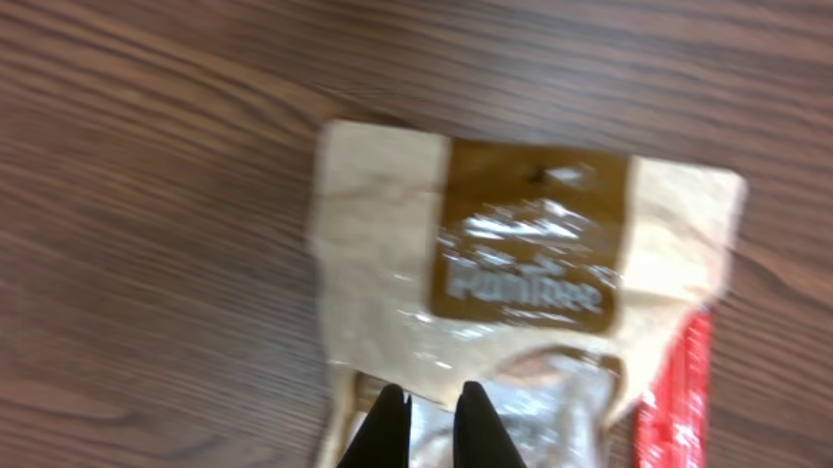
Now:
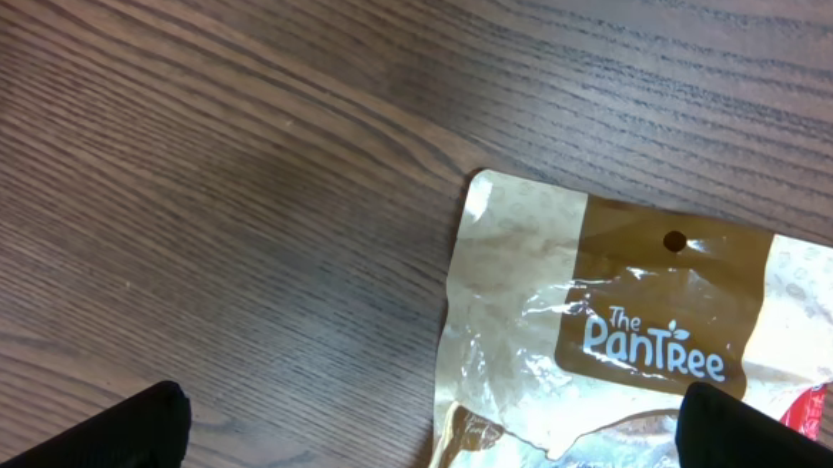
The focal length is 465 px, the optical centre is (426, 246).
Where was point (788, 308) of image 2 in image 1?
[657, 231]
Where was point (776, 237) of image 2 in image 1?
[638, 160]
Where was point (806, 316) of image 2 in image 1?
[676, 237]
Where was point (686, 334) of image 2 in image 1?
[558, 268]
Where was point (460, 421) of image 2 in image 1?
[356, 384]
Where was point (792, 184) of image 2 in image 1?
[654, 107]
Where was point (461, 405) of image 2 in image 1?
[354, 368]
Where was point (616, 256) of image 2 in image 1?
[482, 196]
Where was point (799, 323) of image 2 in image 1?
[670, 244]
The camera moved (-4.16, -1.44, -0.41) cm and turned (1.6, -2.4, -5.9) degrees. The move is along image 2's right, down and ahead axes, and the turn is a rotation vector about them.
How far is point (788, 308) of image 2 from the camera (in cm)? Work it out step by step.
Match in image 1: (657, 231)
Lens distortion: small
Corrected for the turn = (657, 231) rotated by (-1.6, 2.4, 5.9) degrees = (681, 269)
Shift in x = 681 - 788 = -107 px
Pixels from centre = 681 - 426 = 255 px
Depth = (focal length * move right - pixels from centre * move ahead) / shift = (465 * (-4.16) - 255 * (-0.41)) / (-107) = (-1934.4 - (-104.55)) / (-107) = -1829.85 / (-107) = 17.1 cm
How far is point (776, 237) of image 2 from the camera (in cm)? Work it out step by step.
Match in image 1: (638, 160)
Lens distortion: small
Corrected for the turn = (638, 160) rotated by (-1.6, 2.4, 5.9) degrees = (668, 195)
Shift in x = 668 - 776 = -108 px
Pixels from centre = 668 - 426 = 242 px
Depth = (focal length * move right - pixels from centre * move ahead) / shift = (465 * (-4.16) - 242 * (-0.41)) / (-108) = (-1934.4 - (-99.22)) / (-108) = -1835.18 / (-108) = 17.0 cm
